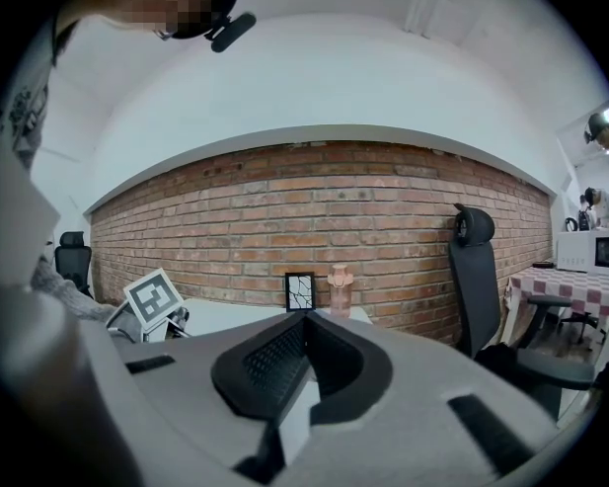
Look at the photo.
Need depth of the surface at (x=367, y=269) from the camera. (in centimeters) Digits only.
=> 54.5
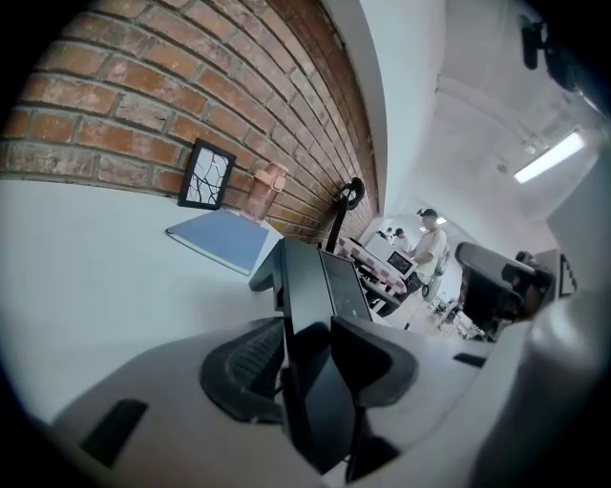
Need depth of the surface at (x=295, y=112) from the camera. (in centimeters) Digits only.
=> 34.8
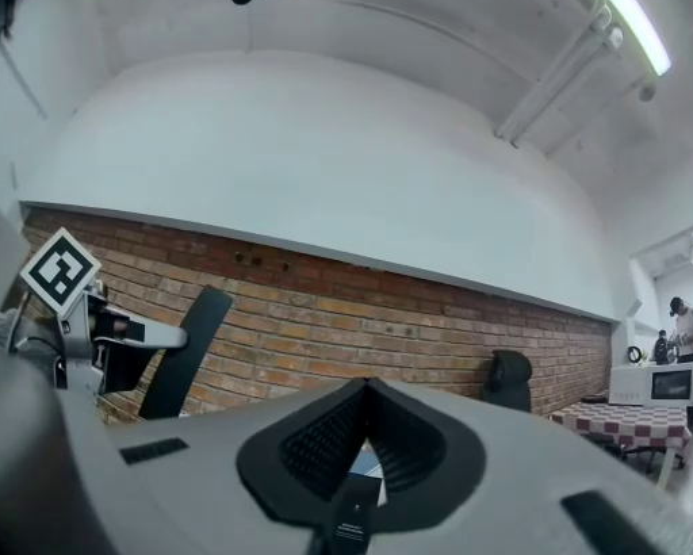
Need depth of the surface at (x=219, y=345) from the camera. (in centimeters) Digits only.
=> 66.7
